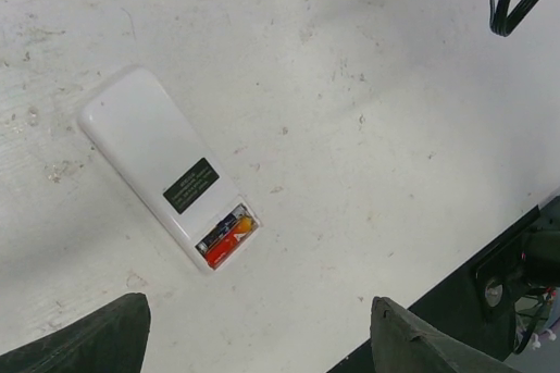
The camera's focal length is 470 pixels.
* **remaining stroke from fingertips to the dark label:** 14.4 cm
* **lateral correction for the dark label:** 4.3 cm to the left
